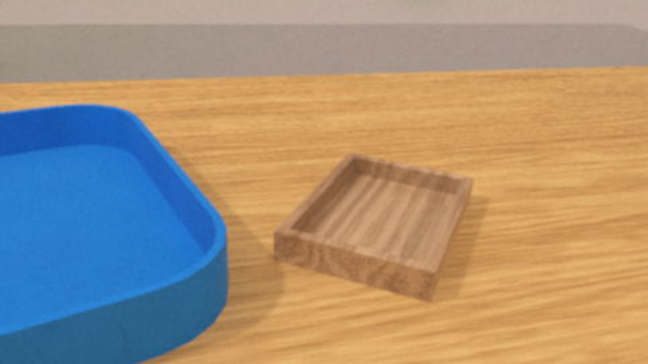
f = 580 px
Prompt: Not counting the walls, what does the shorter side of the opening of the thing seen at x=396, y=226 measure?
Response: 60mm

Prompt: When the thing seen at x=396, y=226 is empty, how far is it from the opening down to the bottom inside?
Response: 10mm

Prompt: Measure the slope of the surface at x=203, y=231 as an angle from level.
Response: 90 deg

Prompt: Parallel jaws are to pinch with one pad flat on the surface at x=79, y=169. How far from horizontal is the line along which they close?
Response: 90 deg

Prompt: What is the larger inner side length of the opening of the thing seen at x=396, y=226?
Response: 84mm

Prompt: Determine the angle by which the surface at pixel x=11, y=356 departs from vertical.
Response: 0 deg

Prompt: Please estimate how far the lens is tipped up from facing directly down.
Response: 63 deg

